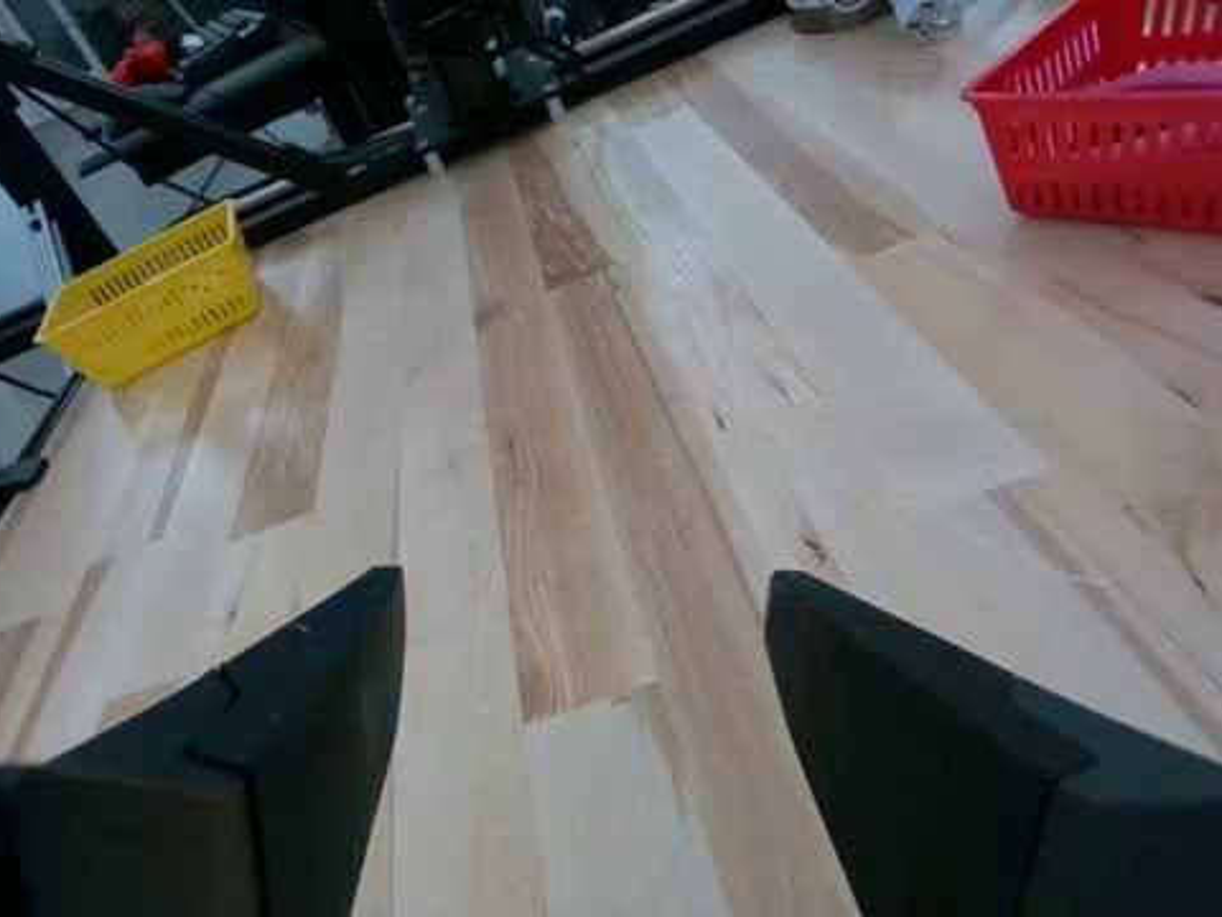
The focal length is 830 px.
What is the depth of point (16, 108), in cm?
63.4
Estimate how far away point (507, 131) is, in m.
0.674
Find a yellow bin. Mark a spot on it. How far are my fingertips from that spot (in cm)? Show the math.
Where the fingertips would meet: pixel (589, 600), depth ≈ 10.9 cm
Yellow bin: pixel (156, 301), depth ≈ 56.8 cm
Forward = object depth − fingertip depth = 56.8 − 10.9 = 45.9 cm
Right of the fingertips ≈ -25.5 cm
Down from the fingertips ≈ -12.8 cm
Total distance = √(forward² + right² + down²) = √(45.9² + (-25.5)² + (-12.8)²) = 54.0 cm
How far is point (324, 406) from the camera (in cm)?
45.2
